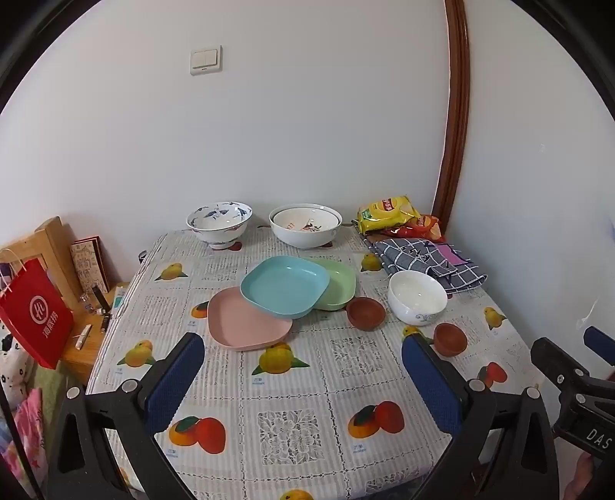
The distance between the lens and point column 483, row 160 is 54.2 cm.
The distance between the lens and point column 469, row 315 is 42.7 cm.
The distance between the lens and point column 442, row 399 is 6.9 cm.
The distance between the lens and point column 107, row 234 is 63.2 cm.
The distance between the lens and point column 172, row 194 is 62.5 cm.
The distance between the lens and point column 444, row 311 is 43.9 cm.
